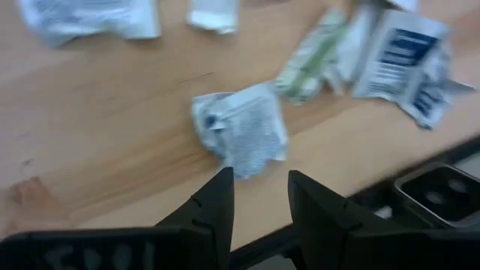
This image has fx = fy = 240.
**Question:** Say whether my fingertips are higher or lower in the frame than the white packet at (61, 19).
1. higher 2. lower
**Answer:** 2

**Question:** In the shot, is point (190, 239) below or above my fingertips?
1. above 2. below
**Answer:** 2

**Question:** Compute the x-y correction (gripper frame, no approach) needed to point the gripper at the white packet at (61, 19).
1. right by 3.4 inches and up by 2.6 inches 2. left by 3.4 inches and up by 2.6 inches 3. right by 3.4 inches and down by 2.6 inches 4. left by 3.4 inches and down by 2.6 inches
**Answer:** 2

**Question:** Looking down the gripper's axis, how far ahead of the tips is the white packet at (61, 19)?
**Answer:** 0.5 inches

